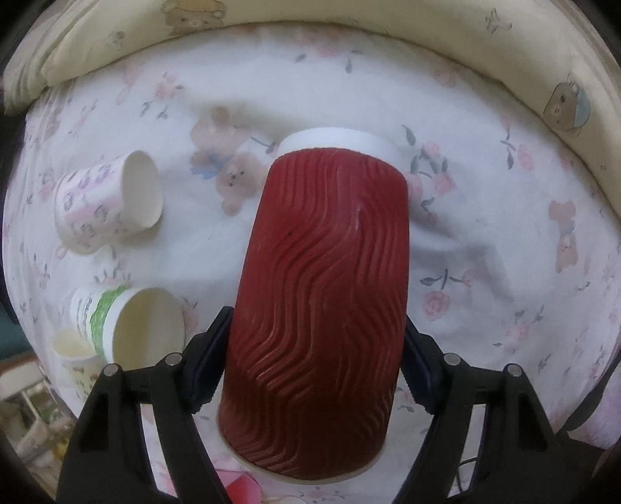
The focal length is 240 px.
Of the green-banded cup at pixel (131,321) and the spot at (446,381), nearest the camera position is the spot at (446,381).
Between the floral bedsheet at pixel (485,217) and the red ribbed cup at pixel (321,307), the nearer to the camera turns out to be the red ribbed cup.
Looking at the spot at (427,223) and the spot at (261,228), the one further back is the spot at (427,223).
